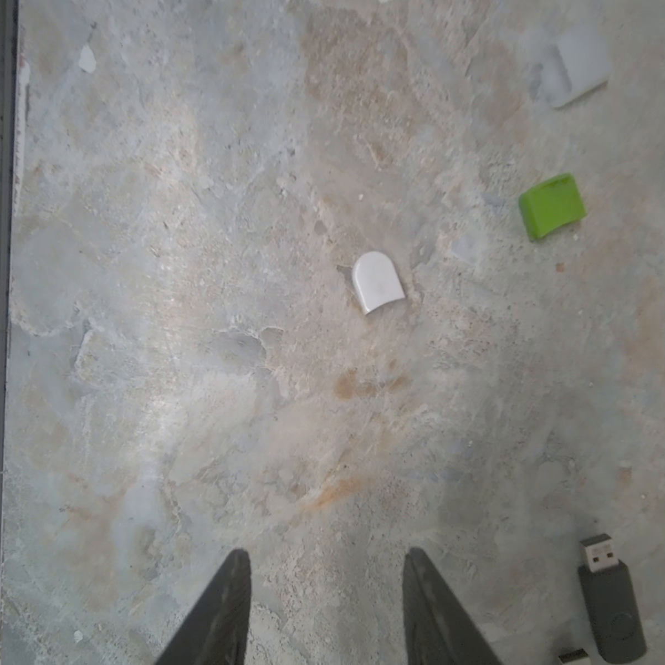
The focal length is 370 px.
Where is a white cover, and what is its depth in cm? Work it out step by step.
Position in the image: (377, 282)
Edges: (363, 253), (384, 304)
Size in pixels = √((384 − 363)² + (304 − 253)²) = 55 px
Real size ≈ 2.0 cm
Depth = focal length × real size / size in pixels = 370 × 2.0 / 55 = 13.5 cm
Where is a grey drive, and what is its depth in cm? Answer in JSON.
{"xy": [609, 600], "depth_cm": 15.9}
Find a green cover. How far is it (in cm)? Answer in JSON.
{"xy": [552, 206], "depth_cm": 14.3}
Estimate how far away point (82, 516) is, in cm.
15.7
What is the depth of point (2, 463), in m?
0.154
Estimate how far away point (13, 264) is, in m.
0.147
